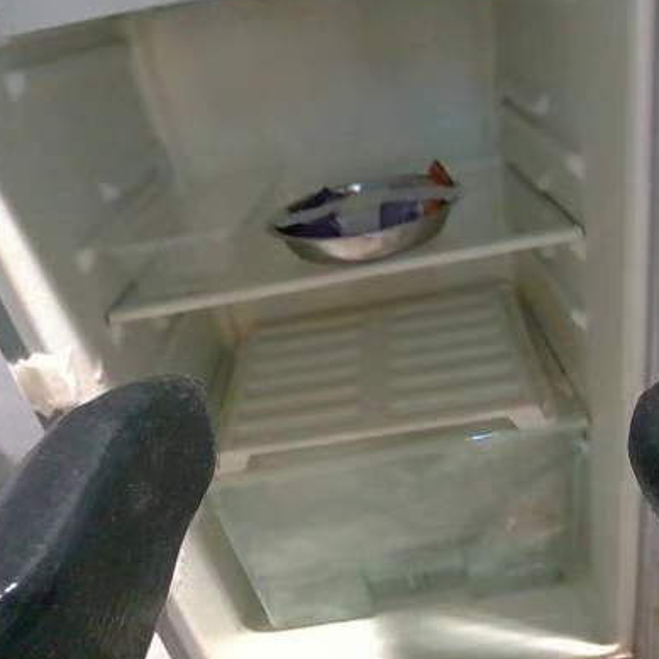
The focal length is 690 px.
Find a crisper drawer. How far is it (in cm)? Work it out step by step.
Pixel: (361, 532)
Opposite edges: (233, 552), (579, 492)
Span in pixels = √((579 − 233)² + (552 − 492)²) = 351 px
True span ≈ 35.5 cm
Distance from the camera = focal length × true span ÷ span in pixels = 690 × 35.5 ÷ 351 = 69.8 cm
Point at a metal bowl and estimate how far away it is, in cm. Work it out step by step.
Pixel: (361, 221)
Opposite edges: (276, 235), (450, 207)
Span in pixels = √((450 − 276)² + (235 − 207)²) = 176 px
True span ≈ 14.5 cm
Distance from the camera = focal length × true span ÷ span in pixels = 690 × 14.5 ÷ 176 = 56.8 cm
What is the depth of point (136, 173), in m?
0.66
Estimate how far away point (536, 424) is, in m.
0.62
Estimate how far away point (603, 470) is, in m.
0.61
